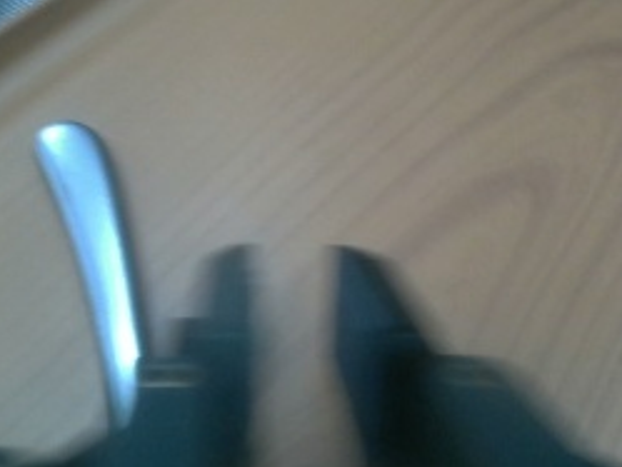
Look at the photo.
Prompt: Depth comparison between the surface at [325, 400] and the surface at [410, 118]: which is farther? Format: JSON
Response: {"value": "surface at [410, 118]"}

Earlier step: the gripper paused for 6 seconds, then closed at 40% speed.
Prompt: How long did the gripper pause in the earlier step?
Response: 6 seconds

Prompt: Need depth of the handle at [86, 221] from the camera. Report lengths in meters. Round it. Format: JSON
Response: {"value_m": 0.14}

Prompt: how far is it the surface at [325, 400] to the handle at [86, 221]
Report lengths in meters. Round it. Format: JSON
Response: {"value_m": 0.08}

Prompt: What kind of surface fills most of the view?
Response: It is a light brown surface with a wood-grain pattern.

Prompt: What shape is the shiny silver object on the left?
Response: It is long and slender with a rounded upper end.

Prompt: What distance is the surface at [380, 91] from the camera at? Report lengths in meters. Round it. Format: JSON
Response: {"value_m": 0.17}

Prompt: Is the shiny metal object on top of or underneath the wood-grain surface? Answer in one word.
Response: On

